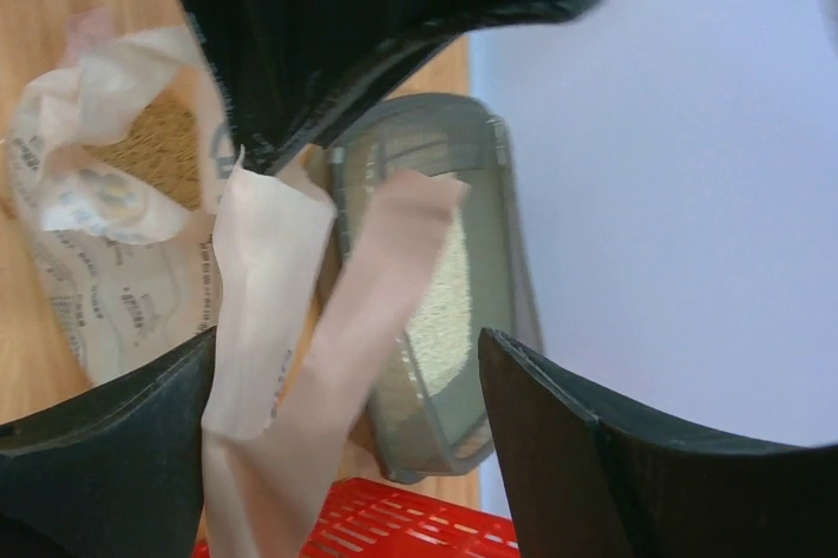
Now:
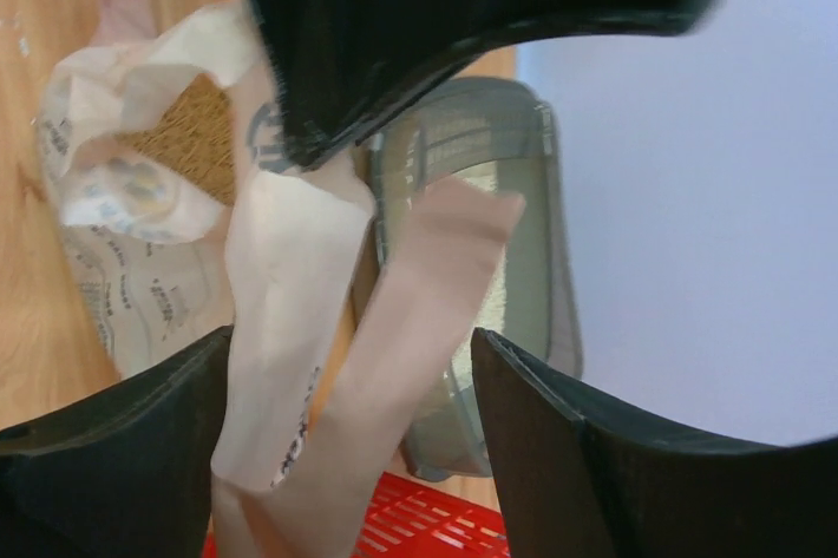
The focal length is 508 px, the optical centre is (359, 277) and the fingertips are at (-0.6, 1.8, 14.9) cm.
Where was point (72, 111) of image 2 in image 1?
[42, 128]
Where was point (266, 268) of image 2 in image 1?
[247, 253]
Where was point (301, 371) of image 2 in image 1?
[276, 350]
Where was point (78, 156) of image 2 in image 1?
[49, 164]
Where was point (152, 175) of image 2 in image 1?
[122, 184]
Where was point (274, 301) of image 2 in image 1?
[254, 284]
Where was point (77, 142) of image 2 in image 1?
[46, 152]
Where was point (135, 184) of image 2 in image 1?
[106, 192]
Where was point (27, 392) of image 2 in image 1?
out of view
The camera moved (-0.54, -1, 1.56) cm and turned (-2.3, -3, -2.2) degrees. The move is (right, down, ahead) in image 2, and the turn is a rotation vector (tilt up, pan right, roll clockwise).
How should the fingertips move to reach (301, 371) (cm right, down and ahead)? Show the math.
Same point in image 1: (276, 350)
Lens distortion: small
Without the rotation = (276, 350) rotated by (2.3, 3, 2.2) degrees = (301, 326)
Parallax in y = 326 - 371 = -45 px
Pixels from centre = 326 - 277 = 49 px
Depth = (focal length × move down - pixels from centre × move ahead) / parallax = (508 × (-1) - 49 × 1.56) / (-45) = (-508 - 76.44) / (-45) = -584.44 / (-45) = 13.0 cm
Right of the camera = (x - centre x) × depth / focal length = (301 - 359) × 13.0 / 508 = -1.5 cm
Down from the camera = (y - centre y) × depth / focal length = (371 - 277) × 13.0 / 508 = 2.4 cm
From the fingertips = (right, down, depth) - fingertips = (-1.5, 2.4, 13.0) - (-0.6, 1.8, 14.9) = (-0.9, 0.6, -1.9) cm
Between the fingers? maybe
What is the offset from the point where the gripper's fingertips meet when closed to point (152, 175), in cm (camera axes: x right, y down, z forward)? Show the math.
Same point in image 1: (122, 184)
Lens distortion: small
Without the rotation = (122, 184) rotated by (2.3, 3, 2.2) degrees = (156, 157)
Parallax in y = 157 - 175 = -18 px
Pixels from centre = 157 - 277 = -120 px
Depth = (focal length × move down - pixels from centre × move ahead) / parallax = (508 × (-1) - (-120) × 1.56) / (-18) = (-508 - (-187.2)) / (-18) = -320.8 / (-18) = 17.8 cm
Right of the camera = (x - centre x) × depth / focal length = (152 - 359) × 17.8 / 508 = -7.3 cm
Down from the camera = (y - centre y) × depth / focal length = (175 - 277) × 17.8 / 508 = -3.6 cm
From the fingertips = (right, down, depth) - fingertips = (-7.3, -3.6, 17.8) - (-0.6, 1.8, 14.9) = (-6.7, -5.4, 2.9) cm
Between the fingers? no
